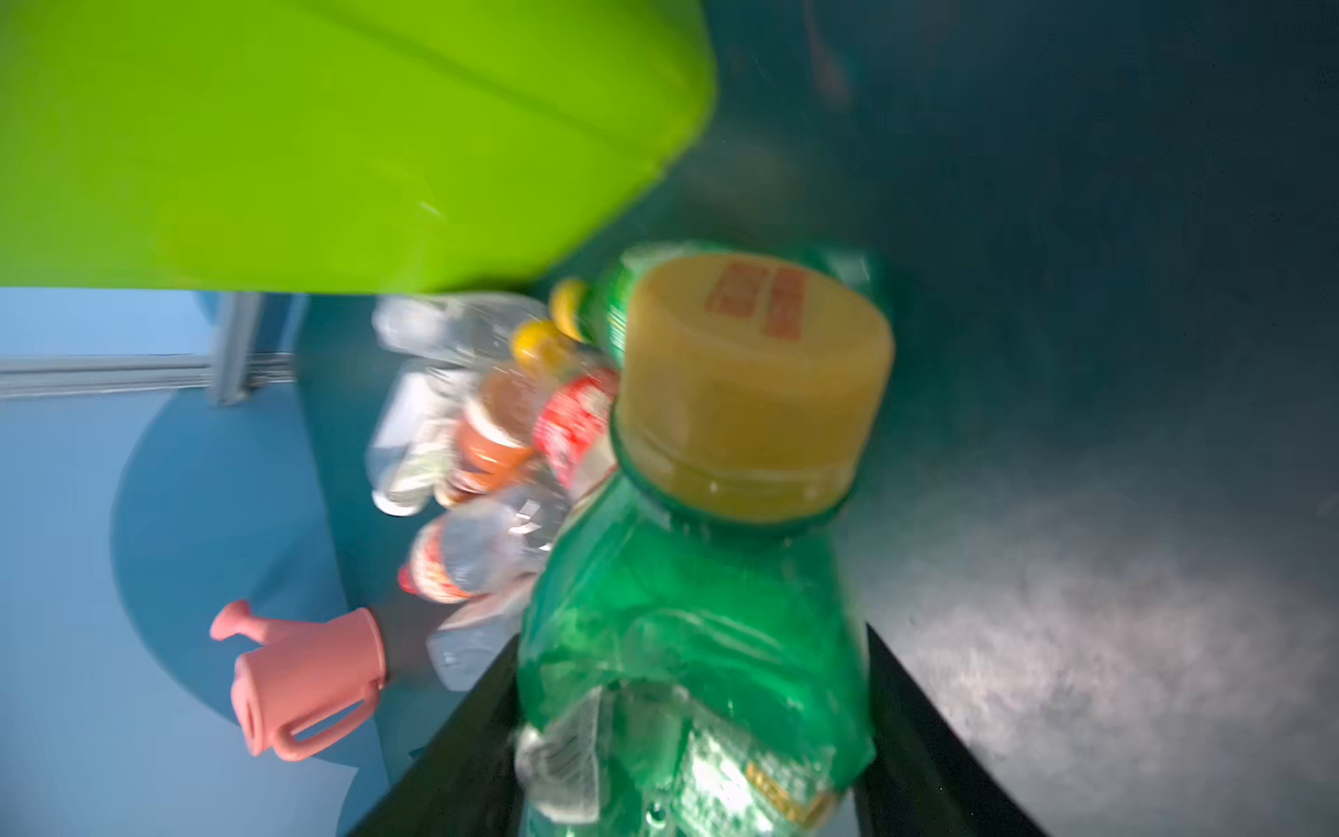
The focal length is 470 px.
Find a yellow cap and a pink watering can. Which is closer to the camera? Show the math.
Yellow cap: pixel (569, 291), depth ≈ 24.5 cm
Pink watering can: pixel (314, 669), depth ≈ 50.4 cm
Compare the depths: 24.5 < 50.4
Closer to the camera: yellow cap
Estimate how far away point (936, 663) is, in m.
0.18
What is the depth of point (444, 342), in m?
0.30
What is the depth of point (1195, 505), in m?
0.14
